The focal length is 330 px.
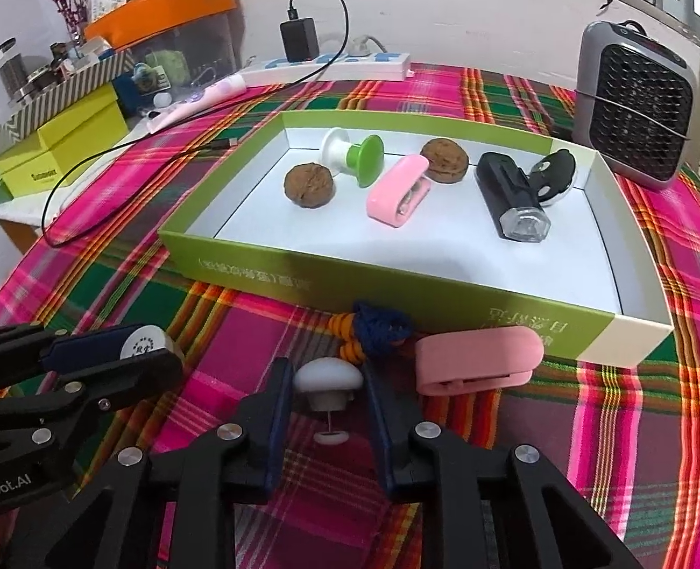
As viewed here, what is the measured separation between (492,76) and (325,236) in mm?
406

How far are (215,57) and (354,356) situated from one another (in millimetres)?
605

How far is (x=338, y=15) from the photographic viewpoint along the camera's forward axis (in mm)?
438

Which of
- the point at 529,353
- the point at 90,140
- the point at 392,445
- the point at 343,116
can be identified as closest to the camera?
the point at 392,445

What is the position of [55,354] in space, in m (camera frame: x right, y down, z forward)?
(-0.128, 0.031, 0.100)

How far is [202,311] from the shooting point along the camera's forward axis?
15.5 centimetres

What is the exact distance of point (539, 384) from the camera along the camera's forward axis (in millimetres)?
116

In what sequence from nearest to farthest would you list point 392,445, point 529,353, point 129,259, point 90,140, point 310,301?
point 392,445 → point 529,353 → point 310,301 → point 129,259 → point 90,140

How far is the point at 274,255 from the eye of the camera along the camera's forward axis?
12.5 centimetres

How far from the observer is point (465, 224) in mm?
176

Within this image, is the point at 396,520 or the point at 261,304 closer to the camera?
the point at 396,520

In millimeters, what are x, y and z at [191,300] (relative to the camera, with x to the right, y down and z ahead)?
(-83, 9, 160)

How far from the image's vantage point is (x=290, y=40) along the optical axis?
364 millimetres

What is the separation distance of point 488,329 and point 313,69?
1.356ft

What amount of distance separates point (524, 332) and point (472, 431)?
41mm

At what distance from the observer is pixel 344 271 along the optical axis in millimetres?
120

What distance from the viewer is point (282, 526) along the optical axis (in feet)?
0.30

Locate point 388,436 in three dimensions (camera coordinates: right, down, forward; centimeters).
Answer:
(1.0, 3.9, 7.8)

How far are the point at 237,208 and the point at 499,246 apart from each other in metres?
0.16

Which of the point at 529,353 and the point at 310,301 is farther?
the point at 310,301

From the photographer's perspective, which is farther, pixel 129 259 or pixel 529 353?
pixel 129 259

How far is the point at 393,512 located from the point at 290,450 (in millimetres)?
44

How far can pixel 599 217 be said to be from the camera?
0.547 feet
